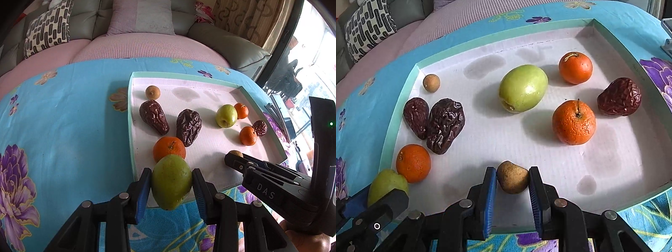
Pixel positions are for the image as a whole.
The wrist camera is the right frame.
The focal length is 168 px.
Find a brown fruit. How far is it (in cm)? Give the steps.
Position in the image: (512, 181)
Edges: (512, 163), (512, 194)
Apparent size = 194 - 163 = 31 px
True size ≈ 2.2 cm
Depth = focal length · true size / apparent size = 168 · 2.2 / 31 = 11.9 cm
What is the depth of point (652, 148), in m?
0.108
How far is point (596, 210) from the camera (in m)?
0.102
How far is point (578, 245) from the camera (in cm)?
4.9
